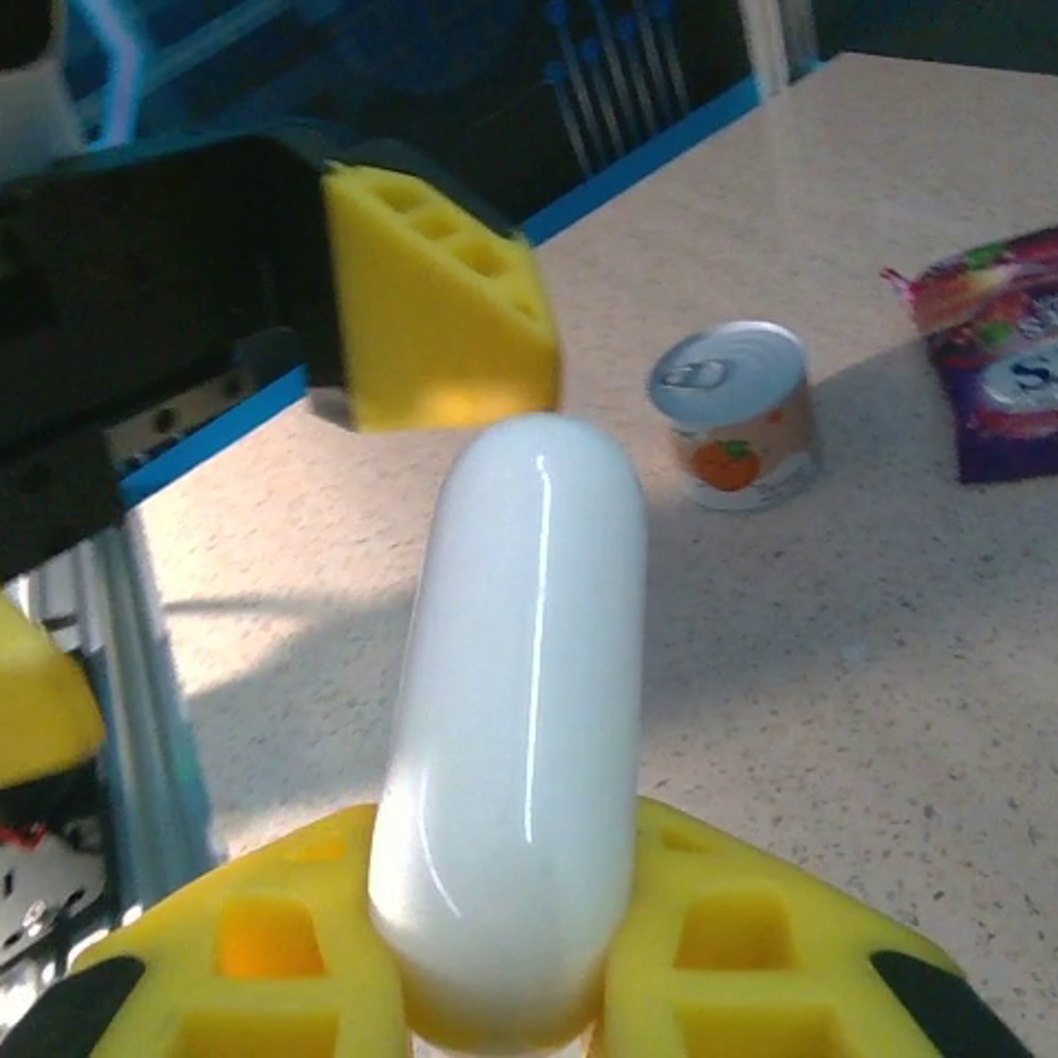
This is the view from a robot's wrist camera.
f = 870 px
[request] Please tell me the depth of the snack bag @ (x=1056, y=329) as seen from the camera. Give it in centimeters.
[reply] approximately 38.1 cm
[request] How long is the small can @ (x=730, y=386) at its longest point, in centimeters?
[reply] approximately 9.3 cm
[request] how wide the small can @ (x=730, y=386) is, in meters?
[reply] approximately 0.065 m
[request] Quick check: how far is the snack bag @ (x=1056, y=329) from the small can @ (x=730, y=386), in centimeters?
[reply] approximately 14.4 cm
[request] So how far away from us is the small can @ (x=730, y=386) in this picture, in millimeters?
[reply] approximately 404 mm
